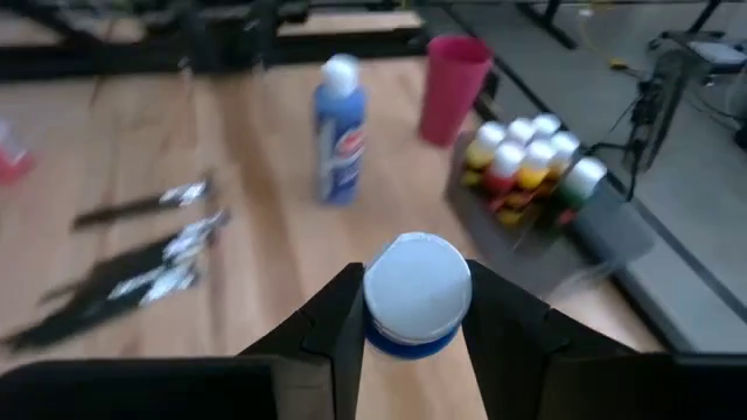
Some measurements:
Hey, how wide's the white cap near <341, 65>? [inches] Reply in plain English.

1.2 inches

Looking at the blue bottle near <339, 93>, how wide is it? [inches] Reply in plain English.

Close to 1.7 inches.

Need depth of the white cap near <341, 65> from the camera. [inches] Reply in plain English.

The depth is 13.1 inches.

